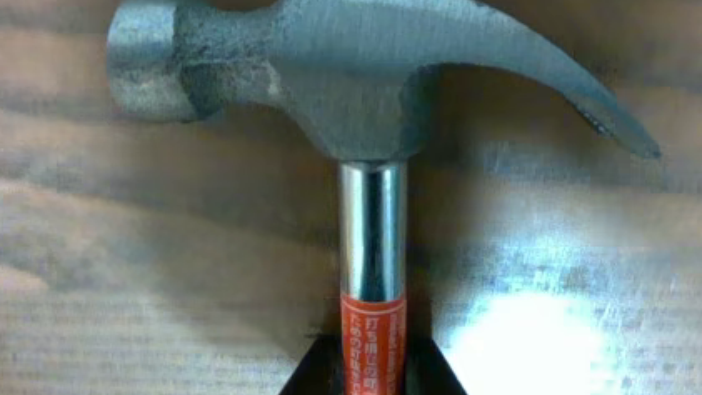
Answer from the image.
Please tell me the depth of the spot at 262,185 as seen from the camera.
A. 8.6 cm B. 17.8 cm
A
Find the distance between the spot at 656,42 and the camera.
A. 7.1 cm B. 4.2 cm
A
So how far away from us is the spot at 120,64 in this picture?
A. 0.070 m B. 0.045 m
A
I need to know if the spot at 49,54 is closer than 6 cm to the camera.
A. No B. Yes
A
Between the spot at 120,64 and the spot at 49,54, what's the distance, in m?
0.019 m
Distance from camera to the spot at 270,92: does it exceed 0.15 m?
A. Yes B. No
B
